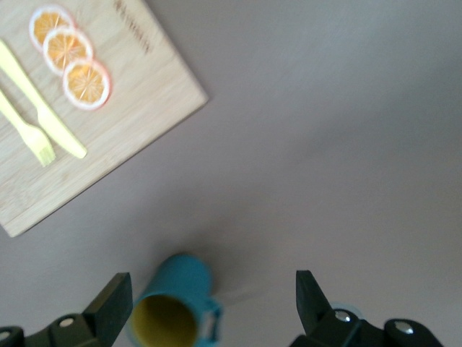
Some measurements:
Along the approach vector, what's the offset from the TCP to the cup seen at (173, 307)?
=> Roughly 0.172 m.
To line the hand up with the cup seen at (173, 307), how far left or right, and how far up or down?
=> Go 0.062 m to the left and 0.128 m down.
